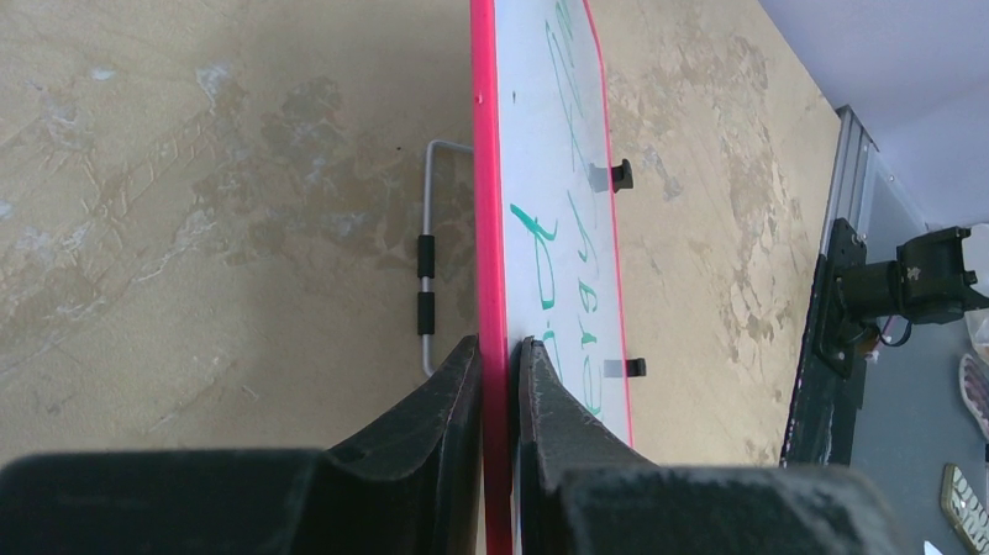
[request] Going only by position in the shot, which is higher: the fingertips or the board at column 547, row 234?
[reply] the board at column 547, row 234
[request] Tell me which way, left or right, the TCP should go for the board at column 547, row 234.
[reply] right
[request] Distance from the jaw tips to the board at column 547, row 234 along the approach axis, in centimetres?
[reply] 5.2
